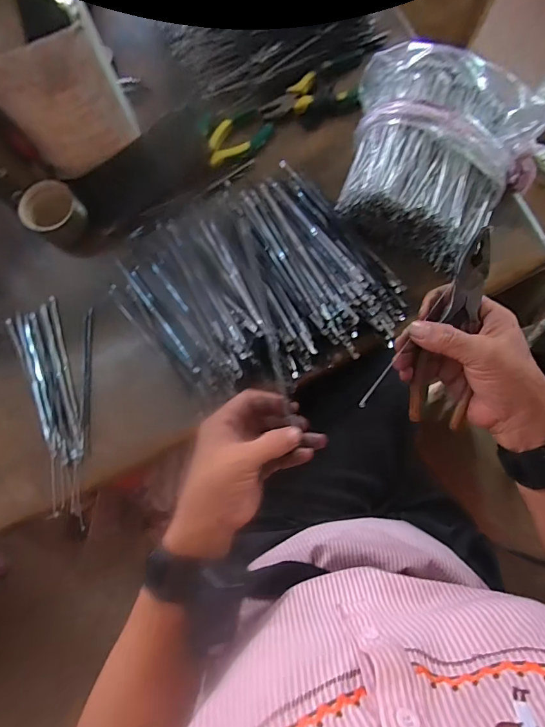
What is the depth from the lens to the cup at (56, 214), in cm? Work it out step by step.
Edge pixels: (23, 193), (86, 229)
Real size across the line of sight ~ 8.9 cm
Apparent size = sqrt((86 - 23)**2 + (229 - 193)**2) = 73 px
Focal length ~ 410 px
Distance from the camera = focal length * real size / apparent size = 410 * 8.9 / 73 = 50.0 cm
